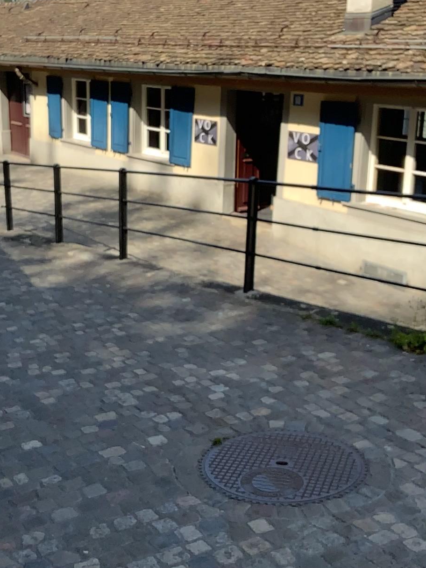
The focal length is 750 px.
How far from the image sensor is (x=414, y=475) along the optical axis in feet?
10.5

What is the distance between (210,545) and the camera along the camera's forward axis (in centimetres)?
274

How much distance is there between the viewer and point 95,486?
3.21 m

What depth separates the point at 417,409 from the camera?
3900mm

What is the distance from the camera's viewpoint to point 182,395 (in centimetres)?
425

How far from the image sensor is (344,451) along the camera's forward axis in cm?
345

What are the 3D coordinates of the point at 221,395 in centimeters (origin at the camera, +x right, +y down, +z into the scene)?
(5, 62, 424)

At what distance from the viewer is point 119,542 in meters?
2.79

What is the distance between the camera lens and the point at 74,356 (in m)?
4.96

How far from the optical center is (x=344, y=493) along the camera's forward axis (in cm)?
308
